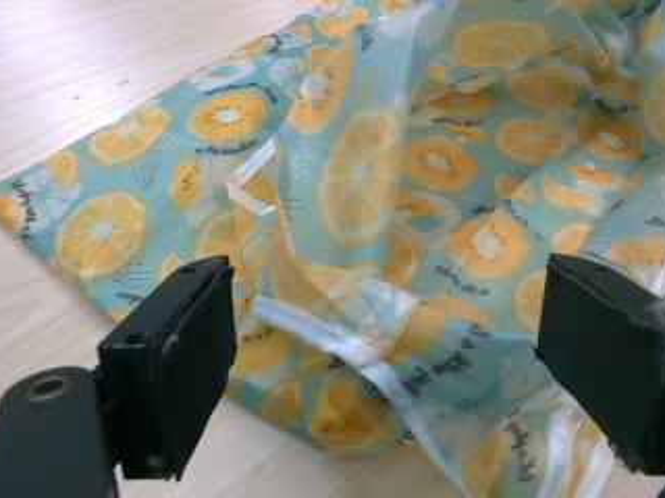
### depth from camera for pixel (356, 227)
~0.155 metres.

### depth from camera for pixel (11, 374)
~0.210 metres.

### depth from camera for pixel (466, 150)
~0.286 metres.

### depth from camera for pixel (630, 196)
~0.236 metres.

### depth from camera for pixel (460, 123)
~0.299 metres.

